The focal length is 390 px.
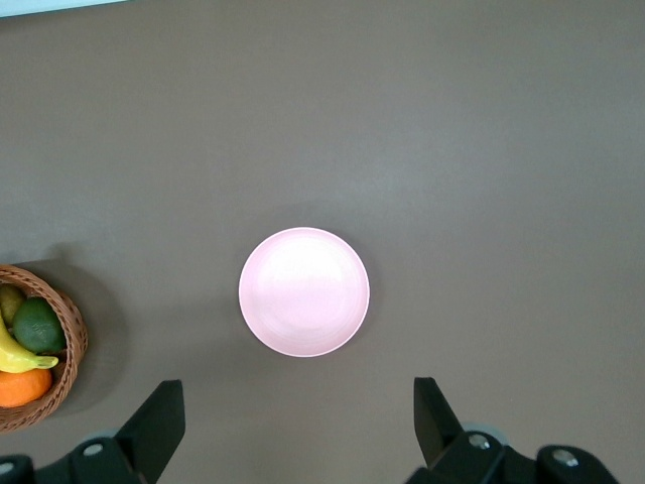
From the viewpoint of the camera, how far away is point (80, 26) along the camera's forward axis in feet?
1.985

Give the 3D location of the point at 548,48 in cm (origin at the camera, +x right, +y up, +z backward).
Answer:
(34.5, 30.0, -59.5)

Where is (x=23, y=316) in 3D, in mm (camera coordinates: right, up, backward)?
(-425, -102, -544)

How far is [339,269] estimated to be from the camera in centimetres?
60.1

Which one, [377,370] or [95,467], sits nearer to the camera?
[95,467]

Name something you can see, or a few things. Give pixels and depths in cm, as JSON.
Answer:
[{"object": "banana", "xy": [15, 353], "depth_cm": 53.5}, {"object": "pink plate", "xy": [303, 291], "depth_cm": 60.4}]

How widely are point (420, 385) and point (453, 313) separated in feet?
1.637

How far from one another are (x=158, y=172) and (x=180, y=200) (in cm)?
5.5

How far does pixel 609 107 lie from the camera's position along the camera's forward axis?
0.597 meters

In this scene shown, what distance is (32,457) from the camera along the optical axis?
624 mm

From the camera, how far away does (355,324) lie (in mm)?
593

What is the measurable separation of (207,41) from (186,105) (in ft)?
0.339

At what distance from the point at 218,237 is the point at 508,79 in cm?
51.3

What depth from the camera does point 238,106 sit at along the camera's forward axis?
605 mm

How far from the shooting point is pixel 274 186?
0.608 meters

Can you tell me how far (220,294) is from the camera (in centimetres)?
61.5

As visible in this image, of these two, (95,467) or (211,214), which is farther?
(211,214)
